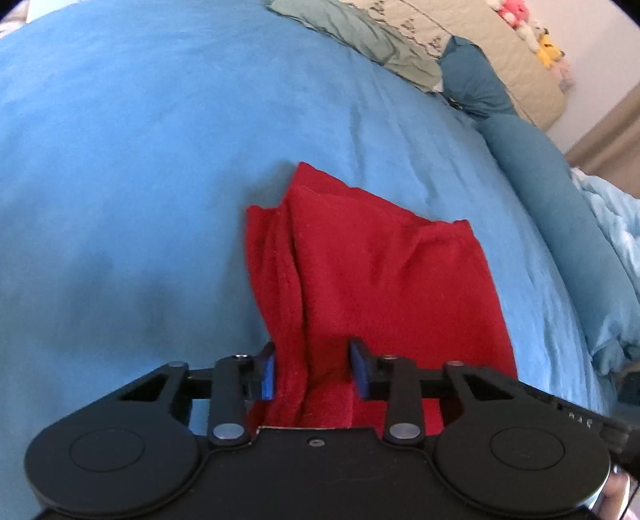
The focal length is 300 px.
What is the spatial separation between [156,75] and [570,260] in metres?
0.838

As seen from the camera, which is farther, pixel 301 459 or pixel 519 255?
pixel 519 255

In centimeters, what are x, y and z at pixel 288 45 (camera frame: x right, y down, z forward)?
(-5.6, -47.4, 45.8)

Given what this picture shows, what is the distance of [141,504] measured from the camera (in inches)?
1.39

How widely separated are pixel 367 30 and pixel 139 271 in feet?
3.330

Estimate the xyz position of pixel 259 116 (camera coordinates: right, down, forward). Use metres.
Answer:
(-0.058, -0.167, 0.265)

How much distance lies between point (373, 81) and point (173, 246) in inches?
25.53

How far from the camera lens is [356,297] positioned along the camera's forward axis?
171mm

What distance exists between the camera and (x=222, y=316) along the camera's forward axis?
15.4 cm

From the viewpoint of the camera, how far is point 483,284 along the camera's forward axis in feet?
0.772

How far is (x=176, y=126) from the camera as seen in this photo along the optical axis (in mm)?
202

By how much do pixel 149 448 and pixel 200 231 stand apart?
143mm

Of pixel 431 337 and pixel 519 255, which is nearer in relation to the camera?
pixel 431 337

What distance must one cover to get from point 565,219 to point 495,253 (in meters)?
0.409

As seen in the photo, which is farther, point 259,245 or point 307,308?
point 259,245

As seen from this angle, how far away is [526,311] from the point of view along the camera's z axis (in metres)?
0.362

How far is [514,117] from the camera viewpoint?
797 millimetres

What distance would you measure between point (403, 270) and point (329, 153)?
160mm

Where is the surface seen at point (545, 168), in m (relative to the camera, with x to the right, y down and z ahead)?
(0.675, -0.335, 0.637)

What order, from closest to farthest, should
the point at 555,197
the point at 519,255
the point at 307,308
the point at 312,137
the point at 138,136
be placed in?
1. the point at 307,308
2. the point at 138,136
3. the point at 312,137
4. the point at 519,255
5. the point at 555,197

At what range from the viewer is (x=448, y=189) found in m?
0.415

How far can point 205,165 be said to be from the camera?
0.198 m

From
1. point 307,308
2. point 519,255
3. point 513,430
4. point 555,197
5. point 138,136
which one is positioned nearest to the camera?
point 513,430
